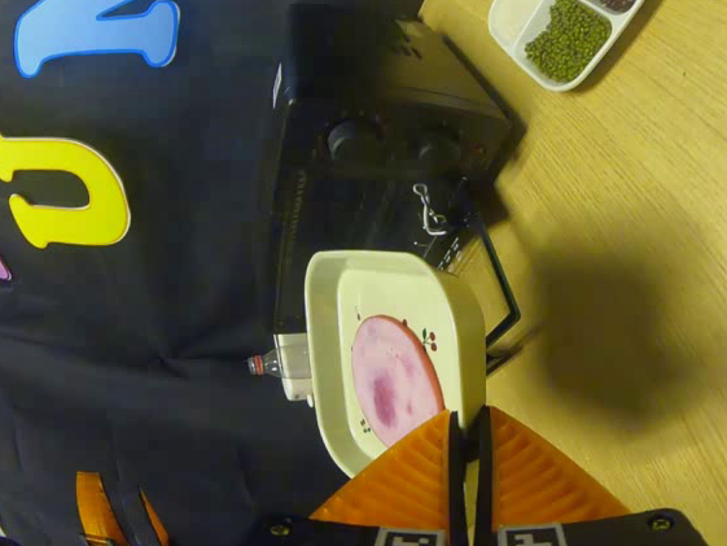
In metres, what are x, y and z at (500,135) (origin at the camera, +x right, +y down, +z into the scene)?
(0.105, -0.123, 0.295)

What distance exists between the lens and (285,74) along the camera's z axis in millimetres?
256

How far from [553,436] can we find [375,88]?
0.335m

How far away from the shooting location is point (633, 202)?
0.676 ft

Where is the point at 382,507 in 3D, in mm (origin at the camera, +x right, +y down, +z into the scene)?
(1, 64, 85)

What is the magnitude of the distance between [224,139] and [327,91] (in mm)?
427

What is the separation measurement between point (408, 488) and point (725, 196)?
0.674ft

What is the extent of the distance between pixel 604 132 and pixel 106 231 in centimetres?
84.6

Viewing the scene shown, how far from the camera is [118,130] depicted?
53.9cm

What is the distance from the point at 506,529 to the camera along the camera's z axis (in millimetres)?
65

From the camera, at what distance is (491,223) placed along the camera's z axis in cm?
35.7

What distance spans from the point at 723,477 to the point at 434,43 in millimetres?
483

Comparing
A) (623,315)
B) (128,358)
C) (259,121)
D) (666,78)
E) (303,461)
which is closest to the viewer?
(666,78)

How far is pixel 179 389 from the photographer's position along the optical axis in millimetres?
1035

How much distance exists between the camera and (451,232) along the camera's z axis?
33.9cm

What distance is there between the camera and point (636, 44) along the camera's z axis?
17.8 cm

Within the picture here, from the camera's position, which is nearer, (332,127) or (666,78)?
(666,78)

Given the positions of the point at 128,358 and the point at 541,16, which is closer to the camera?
the point at 541,16

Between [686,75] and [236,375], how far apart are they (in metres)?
1.100

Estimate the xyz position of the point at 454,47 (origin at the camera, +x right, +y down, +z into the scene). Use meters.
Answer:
(0.088, -0.283, 0.389)

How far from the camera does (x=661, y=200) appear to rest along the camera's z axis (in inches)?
7.31

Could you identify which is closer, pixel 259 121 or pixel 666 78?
pixel 666 78

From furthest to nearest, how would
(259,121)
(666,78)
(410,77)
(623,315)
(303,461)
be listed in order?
(303,461) → (259,121) → (410,77) → (623,315) → (666,78)
